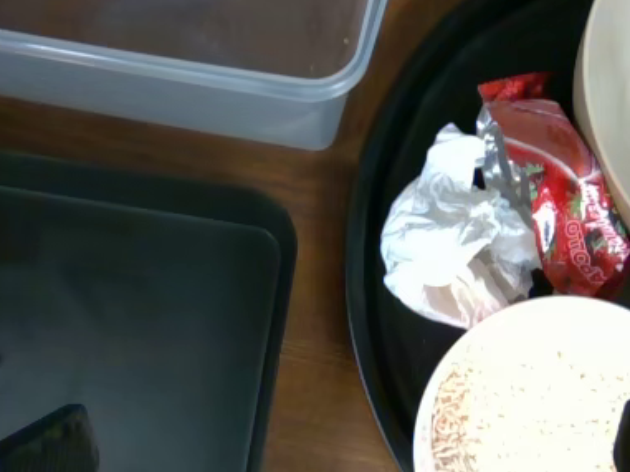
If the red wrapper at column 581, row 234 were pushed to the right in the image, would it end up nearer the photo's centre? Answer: No
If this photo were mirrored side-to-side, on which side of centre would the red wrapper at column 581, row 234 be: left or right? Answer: Left
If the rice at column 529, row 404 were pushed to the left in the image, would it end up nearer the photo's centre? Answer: Yes
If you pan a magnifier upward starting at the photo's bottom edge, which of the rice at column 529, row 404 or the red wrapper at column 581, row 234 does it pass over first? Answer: The rice
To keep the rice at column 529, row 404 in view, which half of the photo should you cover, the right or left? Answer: Left
